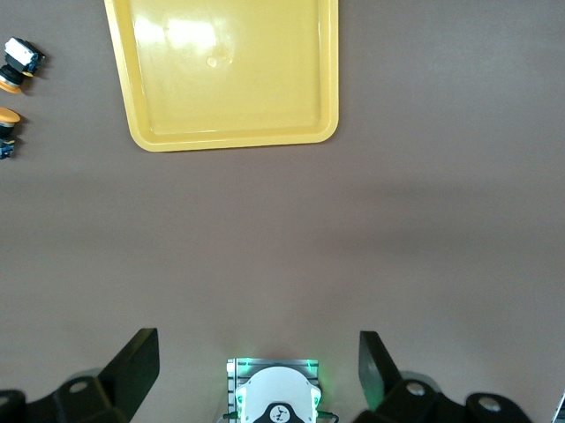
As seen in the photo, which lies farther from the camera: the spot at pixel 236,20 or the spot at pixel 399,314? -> The spot at pixel 399,314
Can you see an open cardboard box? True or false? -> False
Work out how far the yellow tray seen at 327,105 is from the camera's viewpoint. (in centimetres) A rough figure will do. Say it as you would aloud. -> Fifty-five centimetres
